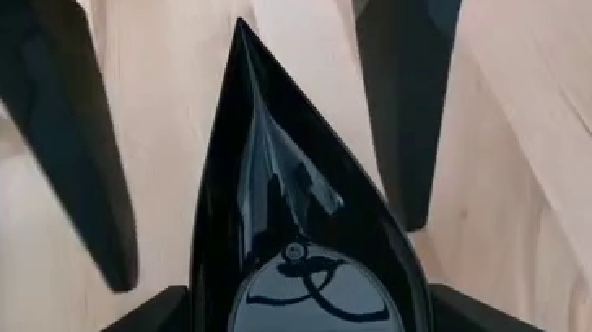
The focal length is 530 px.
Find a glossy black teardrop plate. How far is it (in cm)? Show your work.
Location: (311, 316)
Edge pixels: (192, 255), (415, 255)
Size in pixels = 415 - 192 = 223 px
True size: about 4.4 cm
Depth = focal length * true size / size in pixels = 530 * 4.4 / 223 = 10.5 cm
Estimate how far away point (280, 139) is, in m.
0.104
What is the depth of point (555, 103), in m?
0.219
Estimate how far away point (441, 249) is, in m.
0.208
